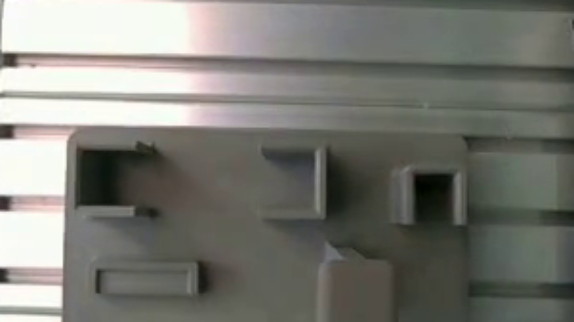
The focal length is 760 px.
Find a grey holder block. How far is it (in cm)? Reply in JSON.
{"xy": [355, 294], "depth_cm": 26.9}
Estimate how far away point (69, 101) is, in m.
0.42
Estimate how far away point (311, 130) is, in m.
0.42
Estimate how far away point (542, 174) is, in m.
0.42
